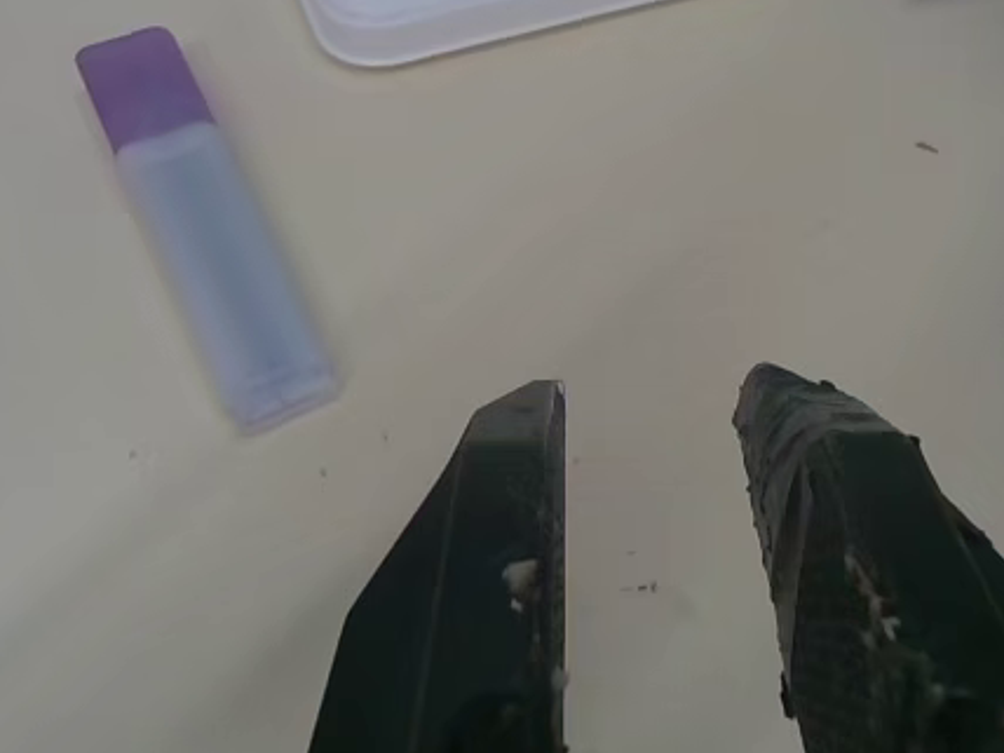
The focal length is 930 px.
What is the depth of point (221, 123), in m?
0.251
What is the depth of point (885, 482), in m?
0.073
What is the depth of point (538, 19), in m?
0.279
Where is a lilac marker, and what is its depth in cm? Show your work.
Pixel: (209, 228)
Opposite edges: (155, 247), (254, 203)
Size in the image = √((254 - 155)² + (247 - 203)²) = 108 px
Physical size ≈ 2.5 cm
Depth = focal length × physical size / size in the image = 930 × 2.5 / 108 = 21.5 cm
